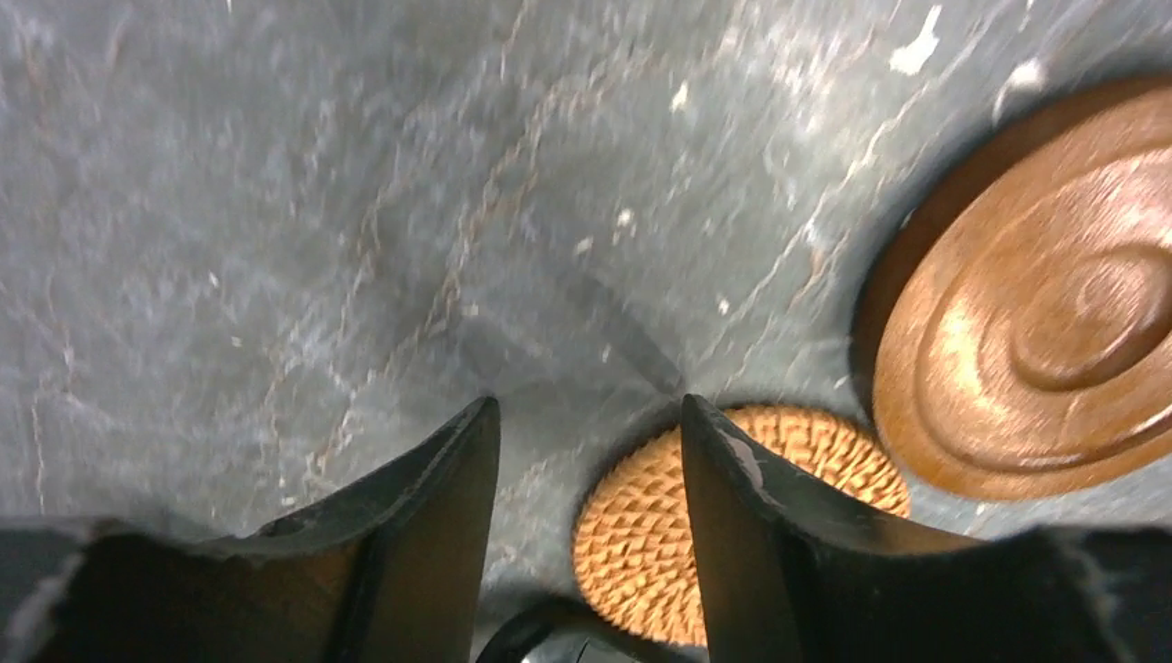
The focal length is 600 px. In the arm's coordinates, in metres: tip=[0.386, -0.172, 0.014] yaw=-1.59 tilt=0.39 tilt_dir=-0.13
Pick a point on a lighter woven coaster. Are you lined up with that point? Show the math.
Lighter woven coaster: at (632, 537)
Spot straight below the gripper: (586, 400)
Error right in the image ≈ 0.013 m
Error up in the image ≈ -0.047 m
Image right, in the arm's axes = (cos(yaw), sin(yaw)) = (cos(-1.59), sin(-1.59)) = (-0.019, -1.000)
Image up, in the arm's axes = (-sin(yaw), cos(yaw)) = (1.000, -0.019)
Move = error right × image right + error up × image up = 0.013 × (-0.019, -1.000) + (-0.047) × (1.000, -0.019) = (-0.047, -0.012) m
Goal = tip + move = (0.386, -0.172) + (-0.047, -0.012) = (0.339, -0.184) m
Distance to move = √((-0.047)² + (-0.012)²) = 0.049 m
Lined up (within 0.02 m)? 0.049 ≥ 0.02, so no
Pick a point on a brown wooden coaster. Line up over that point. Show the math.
Brown wooden coaster: at (1023, 404)
Spot straight below the gripper: (586, 400)
Error right in the image ≈ 0.111 m
Error up in the image ≈ -0.001 m
Image right, in the arm's axes = (cos(yaw), sin(yaw)) = (cos(-1.59), sin(-1.59)) = (-0.019, -1.000)
Image up, in the arm's axes = (-sin(yaw), cos(yaw)) = (1.000, -0.019)
Move = error right × image right + error up × image up = 0.111 × (-0.019, -1.000) + (-0.001) × (1.000, -0.019) = (-0.003, -0.111) m
Goal = tip + move = (0.386, -0.172) + (-0.003, -0.111) = (0.383, -0.283) m
Distance to move = √((-0.003)² + (-0.111)²) = 0.111 m
Lined up already (within 0.02 m)? 0.111 ≥ 0.02, so no
